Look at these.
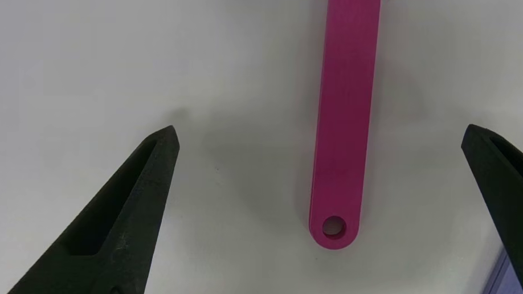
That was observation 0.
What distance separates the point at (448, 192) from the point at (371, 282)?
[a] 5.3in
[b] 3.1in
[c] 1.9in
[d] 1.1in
[c] 1.9in
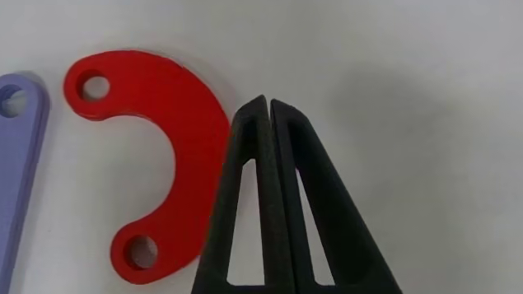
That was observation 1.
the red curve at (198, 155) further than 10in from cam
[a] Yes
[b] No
[b] No
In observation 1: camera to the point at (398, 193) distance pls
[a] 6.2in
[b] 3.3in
[a] 6.2in
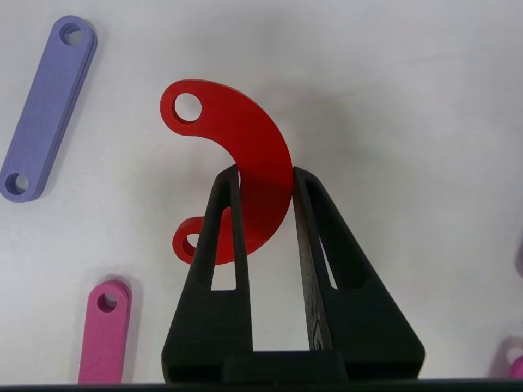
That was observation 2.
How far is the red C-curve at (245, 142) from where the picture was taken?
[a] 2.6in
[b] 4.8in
[b] 4.8in
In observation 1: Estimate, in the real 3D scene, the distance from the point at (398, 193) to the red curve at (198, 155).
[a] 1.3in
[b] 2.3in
[b] 2.3in
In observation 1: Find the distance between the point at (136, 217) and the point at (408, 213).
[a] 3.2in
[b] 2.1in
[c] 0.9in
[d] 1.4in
[a] 3.2in
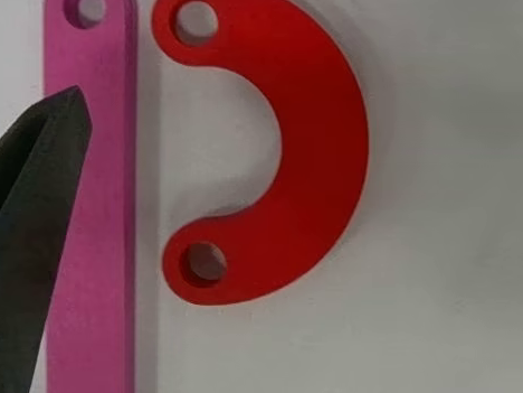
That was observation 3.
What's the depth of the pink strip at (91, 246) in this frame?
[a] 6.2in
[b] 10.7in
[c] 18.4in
[a] 6.2in
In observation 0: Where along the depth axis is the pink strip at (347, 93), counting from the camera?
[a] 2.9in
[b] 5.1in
[b] 5.1in
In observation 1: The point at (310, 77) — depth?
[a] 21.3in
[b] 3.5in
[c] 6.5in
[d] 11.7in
[c] 6.5in
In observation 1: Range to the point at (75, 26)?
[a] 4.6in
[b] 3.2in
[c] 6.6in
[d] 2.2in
[c] 6.6in
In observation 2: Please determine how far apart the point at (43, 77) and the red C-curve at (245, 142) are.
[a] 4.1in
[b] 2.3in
[a] 4.1in
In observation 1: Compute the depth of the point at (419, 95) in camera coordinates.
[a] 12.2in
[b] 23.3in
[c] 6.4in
[c] 6.4in
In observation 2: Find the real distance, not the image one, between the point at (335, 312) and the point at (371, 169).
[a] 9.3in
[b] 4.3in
[b] 4.3in
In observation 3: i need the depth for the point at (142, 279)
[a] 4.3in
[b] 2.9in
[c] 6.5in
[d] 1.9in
[c] 6.5in
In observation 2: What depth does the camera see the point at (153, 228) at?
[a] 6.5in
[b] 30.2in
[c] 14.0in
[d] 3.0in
[a] 6.5in
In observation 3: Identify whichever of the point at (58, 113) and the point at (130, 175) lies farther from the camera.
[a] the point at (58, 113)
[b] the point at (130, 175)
[b] the point at (130, 175)
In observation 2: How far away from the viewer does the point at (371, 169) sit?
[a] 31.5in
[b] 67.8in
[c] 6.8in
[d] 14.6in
[c] 6.8in
